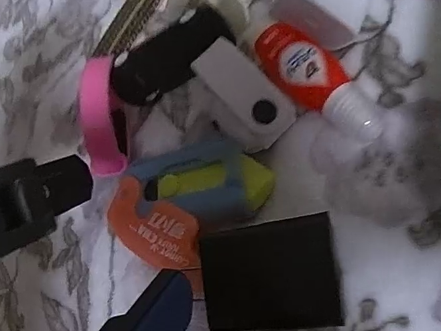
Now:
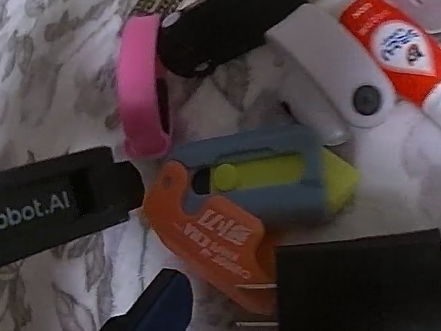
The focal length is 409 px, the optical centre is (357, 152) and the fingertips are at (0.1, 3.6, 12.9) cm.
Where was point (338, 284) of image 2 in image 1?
[246, 260]
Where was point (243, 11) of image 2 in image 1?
[174, 48]
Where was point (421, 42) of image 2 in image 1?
[318, 58]
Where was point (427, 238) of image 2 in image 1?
[316, 220]
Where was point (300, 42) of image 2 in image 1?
[212, 71]
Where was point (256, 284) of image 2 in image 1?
[192, 268]
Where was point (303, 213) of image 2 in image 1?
[228, 210]
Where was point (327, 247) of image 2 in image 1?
[237, 230]
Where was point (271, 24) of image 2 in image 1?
[194, 58]
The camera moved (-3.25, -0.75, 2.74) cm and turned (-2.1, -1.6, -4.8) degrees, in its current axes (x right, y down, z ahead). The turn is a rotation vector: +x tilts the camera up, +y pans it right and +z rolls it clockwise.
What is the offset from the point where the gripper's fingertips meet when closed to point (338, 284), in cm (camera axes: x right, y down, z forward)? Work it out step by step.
In image 1: (246, 260)
Lens distortion: small
Without the rotation = (246, 260) rotated by (2.1, 1.6, 4.8) degrees = (251, 234)
Parallax in x = 251 - 338 = -87 px
Pixels from centre = 251 - 357 = -106 px
Depth = (focal length * move right - pixels from centre * move ahead) / parallax = (409 * (-3.25) - (-106) * 2.74) / (-87) = (-1329.25 - (-290.44)) / (-87) = -1038.81 / (-87) = 11.9 cm
Right of the camera = (x - centre x) * depth / focal length = (338 - 357) * 11.9 / 409 = -0.6 cm
Down from the camera = (y - centre y) * depth / focal length = (284 - 152) * 11.9 / 409 = 3.8 cm
From the fingertips = (right, down, depth) - fingertips = (-0.6, 3.8, 11.9) - (0.1, 3.6, 12.9) = (-0.7, 0.2, -1.0) cm
Is that point where the fingertips would close? yes
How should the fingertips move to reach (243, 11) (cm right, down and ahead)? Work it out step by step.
In image 1: (174, 48)
Lens distortion: too large to triangulate
Depth ≈ 16.4 cm
Right of the camera ≈ -4.9 cm
Down from the camera ≈ -6.1 cm
From the fingertips = (right, down, depth) - fingertips = (-4.9, -6.1, 16.4) - (0.1, 3.6, 12.9) = (-5.0, -9.7, 3.5) cm
Is that point where the fingertips would close? no
